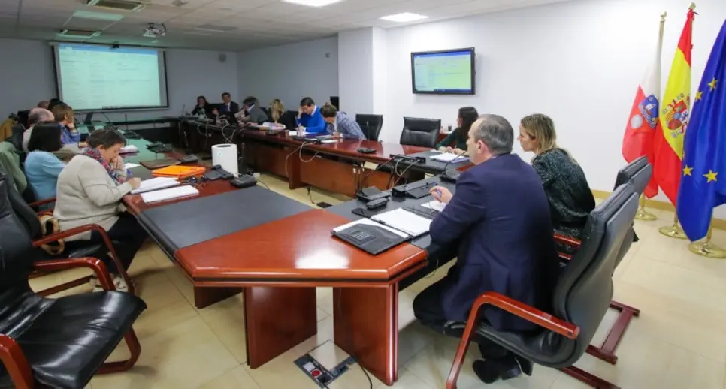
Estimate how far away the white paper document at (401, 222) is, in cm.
176.0
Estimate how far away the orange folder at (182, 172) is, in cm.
280.0
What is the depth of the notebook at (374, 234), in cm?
158.3
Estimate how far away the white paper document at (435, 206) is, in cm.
197.5
